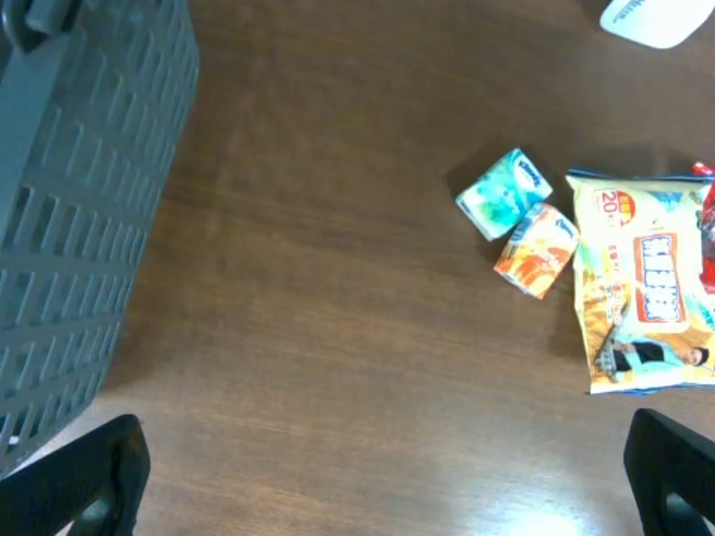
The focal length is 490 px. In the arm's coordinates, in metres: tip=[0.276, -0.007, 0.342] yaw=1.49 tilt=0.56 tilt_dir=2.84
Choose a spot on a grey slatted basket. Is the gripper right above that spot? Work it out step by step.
Grey slatted basket: pixel (26, 293)
Spot straight below the gripper: (335, 336)
Error right in the picture ≈ -0.149 m
Error up in the picture ≈ 0.031 m
Picture right, in the arm's axes = (cos(yaw), sin(yaw)) = (cos(1.49), sin(1.49)) = (0.081, 0.997)
Picture up, in the arm's axes = (-sin(yaw), cos(yaw)) = (-0.997, 0.081)
Move = error right × picture right + error up × picture up = -0.149 × (0.081, 0.997) + 0.031 × (-0.997, 0.081) = (-0.043, -0.146) m
New position = tip + move = (0.276, -0.007) + (-0.043, -0.146) = (0.233, -0.153) m
Distance to move = √((-0.043)² + (-0.146)²) = 0.152 m
Lined up (within 0.02 m)? 0.152 ≥ 0.02, so no
